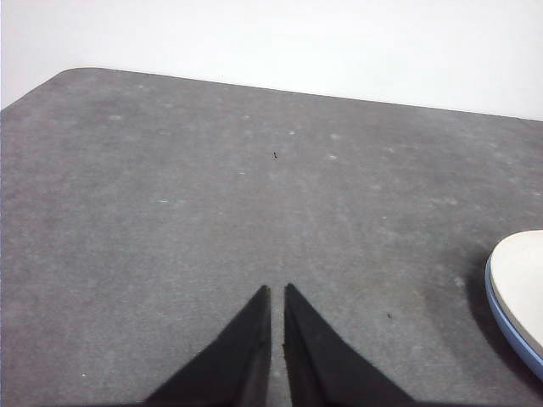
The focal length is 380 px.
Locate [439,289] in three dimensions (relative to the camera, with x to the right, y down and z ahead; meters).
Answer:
(0.131, 0.070, 0.314)

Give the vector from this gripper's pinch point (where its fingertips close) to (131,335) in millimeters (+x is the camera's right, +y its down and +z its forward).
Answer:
(-92, 52, 118)

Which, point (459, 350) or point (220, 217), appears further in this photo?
point (220, 217)

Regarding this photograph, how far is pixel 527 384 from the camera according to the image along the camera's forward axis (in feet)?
0.813

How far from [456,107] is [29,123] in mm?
719

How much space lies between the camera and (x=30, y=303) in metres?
0.250

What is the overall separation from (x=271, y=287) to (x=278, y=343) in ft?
0.165

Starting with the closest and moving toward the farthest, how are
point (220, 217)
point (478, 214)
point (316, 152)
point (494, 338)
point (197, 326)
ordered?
point (197, 326) → point (494, 338) → point (220, 217) → point (478, 214) → point (316, 152)

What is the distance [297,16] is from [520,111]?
1.597 ft

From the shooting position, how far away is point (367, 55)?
69.2 centimetres

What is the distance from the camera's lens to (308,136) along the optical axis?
0.550 m

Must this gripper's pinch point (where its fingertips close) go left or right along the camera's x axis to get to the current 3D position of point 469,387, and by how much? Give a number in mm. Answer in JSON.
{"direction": "right", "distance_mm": 118}

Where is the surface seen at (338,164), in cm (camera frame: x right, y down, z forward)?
(7.7, -5.0, 48.8)

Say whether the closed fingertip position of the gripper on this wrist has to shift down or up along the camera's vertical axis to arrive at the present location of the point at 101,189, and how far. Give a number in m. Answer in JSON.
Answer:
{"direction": "up", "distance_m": 0.043}

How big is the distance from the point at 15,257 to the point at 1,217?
0.057m

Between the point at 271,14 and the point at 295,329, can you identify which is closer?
the point at 295,329

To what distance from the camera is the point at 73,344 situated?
230mm

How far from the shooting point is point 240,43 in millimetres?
668

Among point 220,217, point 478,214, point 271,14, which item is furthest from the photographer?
point 271,14

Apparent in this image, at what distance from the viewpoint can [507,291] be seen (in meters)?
0.286

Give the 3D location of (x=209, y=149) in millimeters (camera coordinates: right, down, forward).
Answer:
(-83, -66, 471)

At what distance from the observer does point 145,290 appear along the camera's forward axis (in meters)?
0.272

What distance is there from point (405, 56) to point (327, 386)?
2.388ft

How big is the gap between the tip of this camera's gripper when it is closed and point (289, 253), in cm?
20.2

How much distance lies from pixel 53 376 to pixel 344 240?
0.238m

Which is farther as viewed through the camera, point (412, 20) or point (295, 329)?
point (412, 20)

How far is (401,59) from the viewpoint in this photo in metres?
0.700
